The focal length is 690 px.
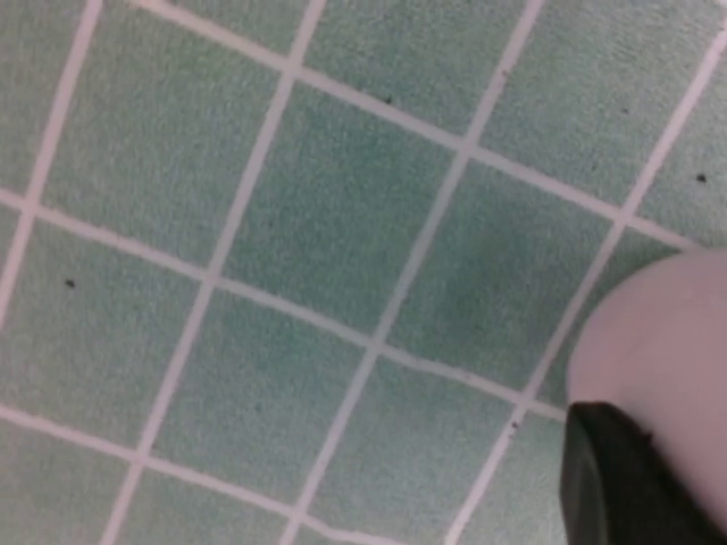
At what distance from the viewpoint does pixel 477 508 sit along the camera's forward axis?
168 mm

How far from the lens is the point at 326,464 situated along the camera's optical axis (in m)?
0.162

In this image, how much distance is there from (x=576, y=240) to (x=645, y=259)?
0.016 m

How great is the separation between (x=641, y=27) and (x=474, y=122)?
0.122 ft

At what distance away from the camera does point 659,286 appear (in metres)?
0.140

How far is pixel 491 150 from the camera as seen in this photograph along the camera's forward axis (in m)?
0.144

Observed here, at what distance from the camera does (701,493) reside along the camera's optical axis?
9.0 cm

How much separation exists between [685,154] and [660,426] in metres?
0.068

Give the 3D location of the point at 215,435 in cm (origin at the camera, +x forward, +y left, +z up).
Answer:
(15.9, 3.4, -3.6)

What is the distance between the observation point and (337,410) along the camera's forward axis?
6.25 inches

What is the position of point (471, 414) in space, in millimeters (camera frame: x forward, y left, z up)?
(161, -25, -32)

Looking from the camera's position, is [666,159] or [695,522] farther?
[666,159]

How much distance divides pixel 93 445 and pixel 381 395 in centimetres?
6.6

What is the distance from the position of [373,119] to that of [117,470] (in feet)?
0.323

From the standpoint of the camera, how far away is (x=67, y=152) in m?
0.141

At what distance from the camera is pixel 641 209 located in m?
0.149

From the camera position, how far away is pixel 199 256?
0.148 meters

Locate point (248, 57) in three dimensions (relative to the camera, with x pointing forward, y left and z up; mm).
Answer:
(137, 23, 44)

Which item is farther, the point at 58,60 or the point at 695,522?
the point at 58,60

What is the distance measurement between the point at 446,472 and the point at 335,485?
0.027 meters
